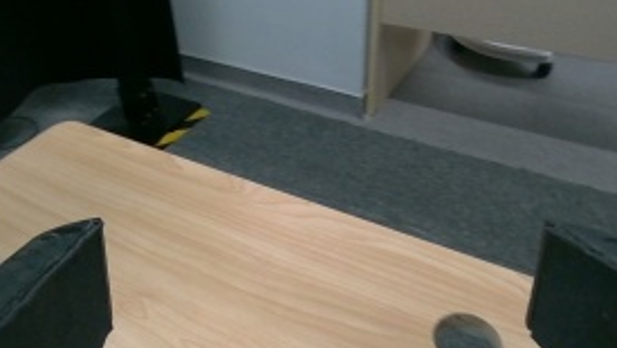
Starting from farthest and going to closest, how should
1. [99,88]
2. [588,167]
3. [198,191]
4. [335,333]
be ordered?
[99,88]
[588,167]
[198,191]
[335,333]

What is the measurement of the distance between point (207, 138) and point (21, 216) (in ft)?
3.804

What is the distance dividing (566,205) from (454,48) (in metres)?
0.919

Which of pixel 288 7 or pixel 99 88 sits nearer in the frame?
pixel 288 7

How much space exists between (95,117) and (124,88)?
21.0cm

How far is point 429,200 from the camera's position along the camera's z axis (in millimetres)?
1362

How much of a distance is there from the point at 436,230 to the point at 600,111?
80.0 centimetres

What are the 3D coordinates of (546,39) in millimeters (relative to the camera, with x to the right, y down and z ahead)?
(600, -338, 1302)

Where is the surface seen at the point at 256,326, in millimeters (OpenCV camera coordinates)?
(-41, 122, 381)

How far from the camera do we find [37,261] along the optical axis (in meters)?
0.072

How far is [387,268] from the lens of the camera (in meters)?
0.425

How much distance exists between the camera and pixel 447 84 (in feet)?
6.004

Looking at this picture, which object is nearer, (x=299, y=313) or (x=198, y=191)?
(x=299, y=313)

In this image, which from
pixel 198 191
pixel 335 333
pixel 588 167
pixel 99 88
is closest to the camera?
pixel 335 333

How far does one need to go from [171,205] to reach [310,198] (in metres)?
0.905

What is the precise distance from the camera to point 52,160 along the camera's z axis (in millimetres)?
562

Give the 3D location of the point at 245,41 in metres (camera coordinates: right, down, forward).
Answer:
(-0.224, -0.464, 1.743)

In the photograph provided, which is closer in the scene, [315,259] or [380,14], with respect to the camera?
[315,259]

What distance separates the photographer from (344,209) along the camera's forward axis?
4.424 ft

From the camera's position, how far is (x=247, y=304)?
0.398 metres

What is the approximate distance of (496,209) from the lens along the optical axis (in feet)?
4.354

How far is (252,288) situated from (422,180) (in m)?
1.087

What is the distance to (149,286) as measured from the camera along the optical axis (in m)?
0.415
